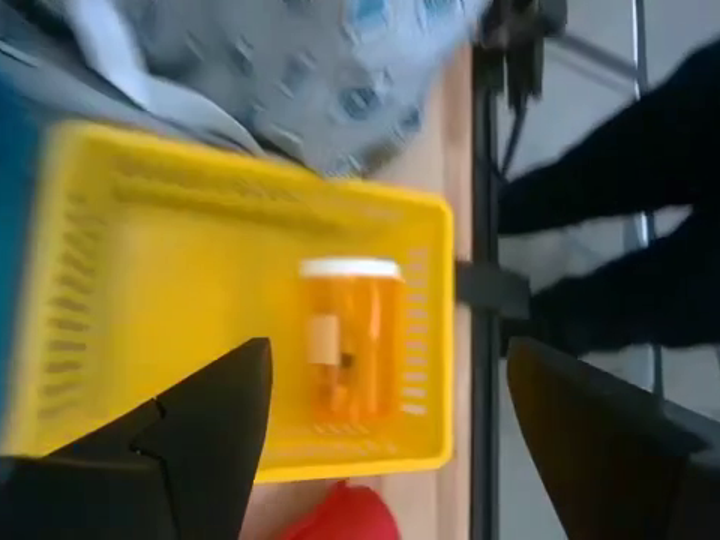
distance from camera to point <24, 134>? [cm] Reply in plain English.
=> The image puts point <24, 134> at a depth of 15.2 cm.
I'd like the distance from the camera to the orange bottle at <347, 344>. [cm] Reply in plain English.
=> The orange bottle at <347, 344> is at a depth of 21.0 cm.
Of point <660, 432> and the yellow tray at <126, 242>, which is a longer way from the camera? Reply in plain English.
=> Between point <660, 432> and the yellow tray at <126, 242>, the more distant from the lens is the yellow tray at <126, 242>.
